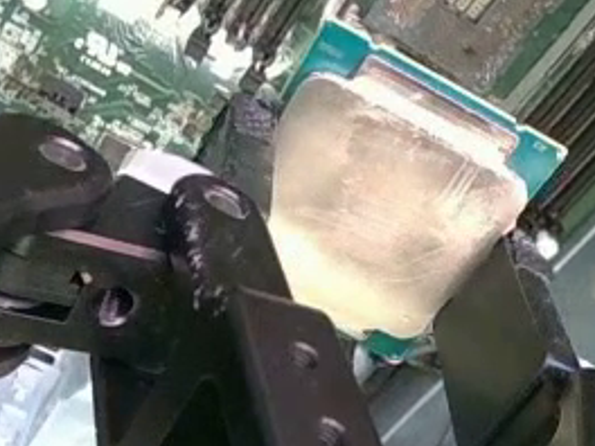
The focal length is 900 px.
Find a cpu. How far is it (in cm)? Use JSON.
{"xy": [386, 190], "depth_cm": 14.4}
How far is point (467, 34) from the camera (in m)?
0.297
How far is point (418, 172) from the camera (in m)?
0.142
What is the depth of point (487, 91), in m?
0.309
